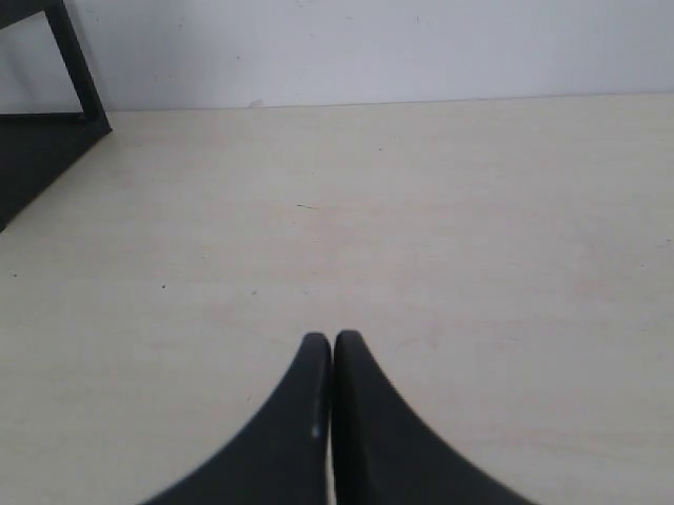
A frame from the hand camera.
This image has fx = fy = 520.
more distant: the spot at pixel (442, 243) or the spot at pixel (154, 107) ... The spot at pixel (154, 107).
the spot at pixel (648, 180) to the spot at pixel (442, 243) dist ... 0.212 metres.
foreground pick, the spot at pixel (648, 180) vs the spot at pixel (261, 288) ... The spot at pixel (261, 288).
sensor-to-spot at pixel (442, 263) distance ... 0.407 metres.
